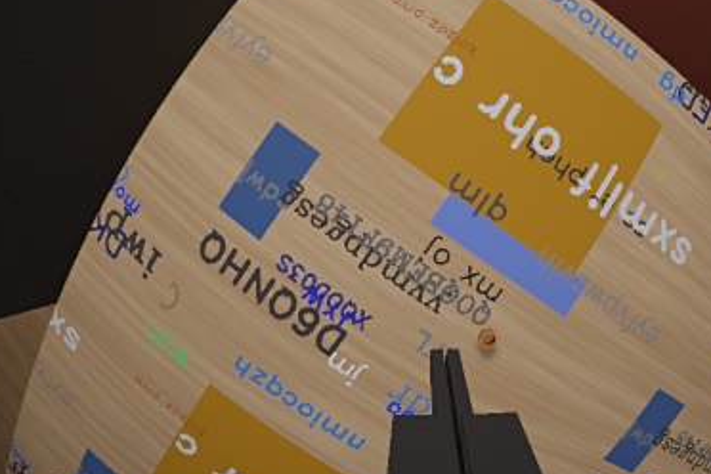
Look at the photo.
What's the left-right and up-down distance between where the gripper is pointing and pixel (497,241), in millimetres? Positive means right and down. (+33, -33)
With respect to the gripper, is the nut located at (484,333) located on the left or on the right? right
Approach-axis distance from fingertips to the nut located at (484,333), please. I need it in millimetres. 70
Approach-axis distance from fingertips to pixel (497,241), please. I need it in millimetres. 78
